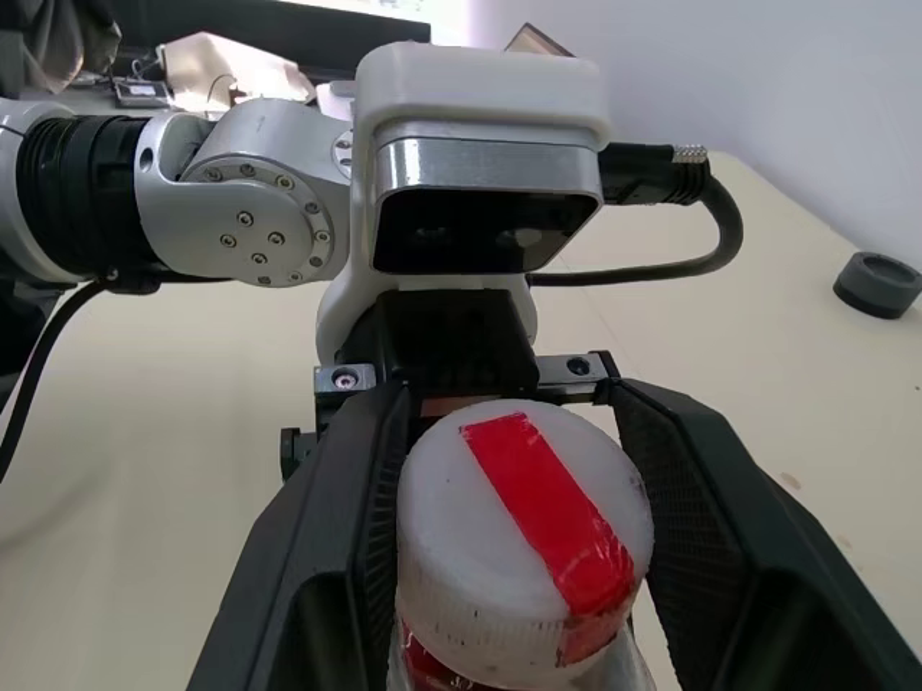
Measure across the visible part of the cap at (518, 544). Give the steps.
Real size: about 3.4 cm
Opposite edges: (398, 544), (653, 544)
Size in pixels = 653 - 398 = 255 px
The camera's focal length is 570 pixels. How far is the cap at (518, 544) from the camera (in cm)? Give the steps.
Depth = focal length * real size / size in pixels = 570 * 3.4 / 255 = 7.6 cm
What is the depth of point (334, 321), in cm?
15.9
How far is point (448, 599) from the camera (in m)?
0.074
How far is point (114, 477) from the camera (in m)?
0.278
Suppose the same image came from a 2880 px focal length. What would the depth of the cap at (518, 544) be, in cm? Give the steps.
Depth = focal length * real size / size in pixels = 2880 * 3.4 / 255 = 38.4 cm
